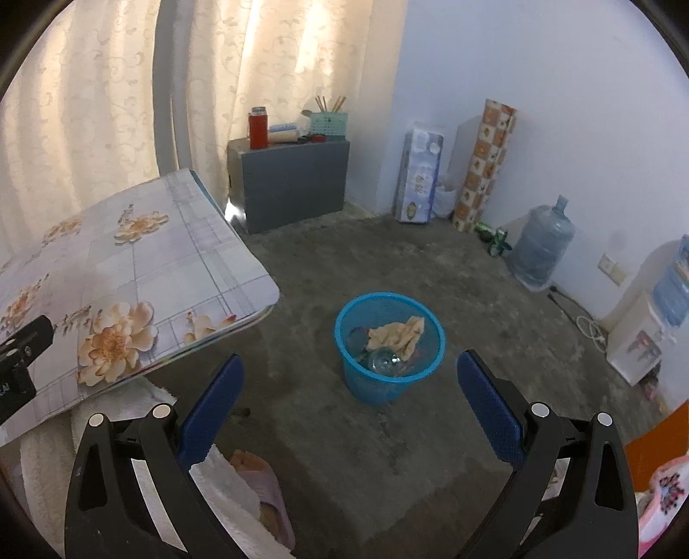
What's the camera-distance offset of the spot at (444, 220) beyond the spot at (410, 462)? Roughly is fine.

100 centimeters.

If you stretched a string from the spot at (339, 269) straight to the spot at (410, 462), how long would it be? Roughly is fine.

75 centimeters.

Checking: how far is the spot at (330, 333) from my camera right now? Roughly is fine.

82 centimeters.

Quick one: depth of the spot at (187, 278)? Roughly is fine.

25 centimeters.

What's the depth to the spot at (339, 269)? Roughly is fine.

106 centimeters.

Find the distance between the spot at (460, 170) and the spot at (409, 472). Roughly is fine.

154 centimeters.

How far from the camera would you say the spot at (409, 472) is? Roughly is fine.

52 centimeters.

